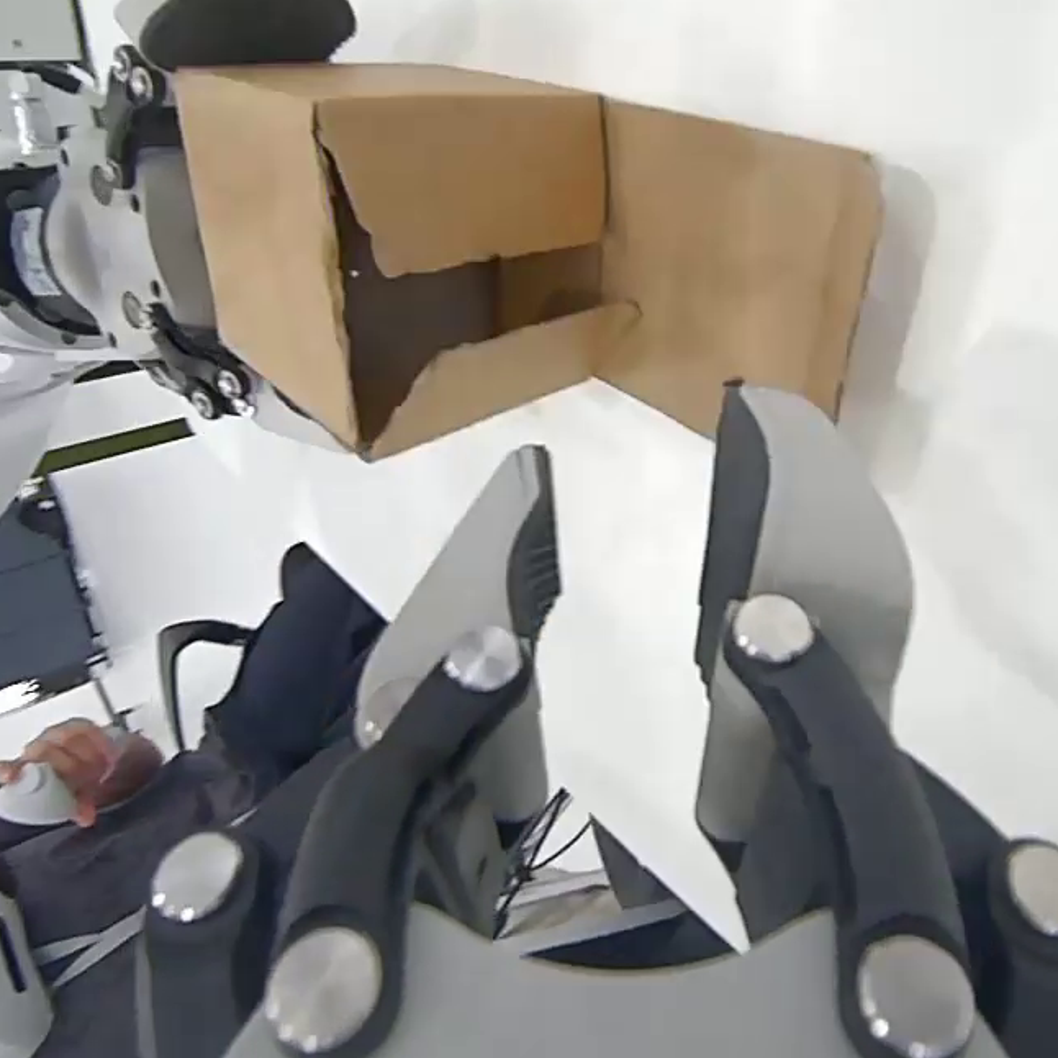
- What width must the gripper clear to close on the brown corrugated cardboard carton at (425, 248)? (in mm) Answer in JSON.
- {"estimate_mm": 81}
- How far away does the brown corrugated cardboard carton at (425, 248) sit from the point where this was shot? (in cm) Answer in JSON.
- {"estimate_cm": 17.9}
